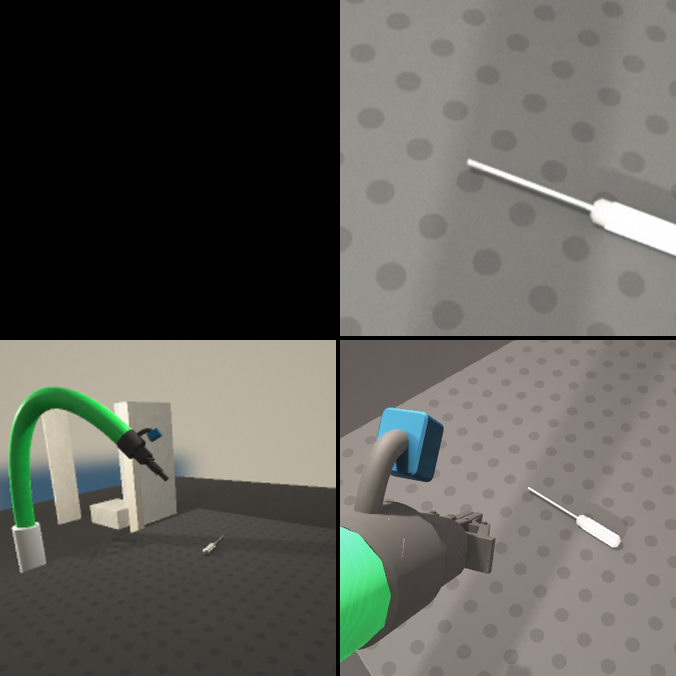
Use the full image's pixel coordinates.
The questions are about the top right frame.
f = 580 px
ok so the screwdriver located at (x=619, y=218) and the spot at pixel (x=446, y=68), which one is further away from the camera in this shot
the spot at pixel (x=446, y=68)
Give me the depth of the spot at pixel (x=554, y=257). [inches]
about 12.6 in
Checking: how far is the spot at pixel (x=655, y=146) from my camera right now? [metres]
about 0.370 m
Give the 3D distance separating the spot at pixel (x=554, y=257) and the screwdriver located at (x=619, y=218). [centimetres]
about 4.2 cm
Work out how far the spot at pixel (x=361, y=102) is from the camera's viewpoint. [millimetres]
about 359 mm
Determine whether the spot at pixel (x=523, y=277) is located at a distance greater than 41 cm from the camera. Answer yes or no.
no
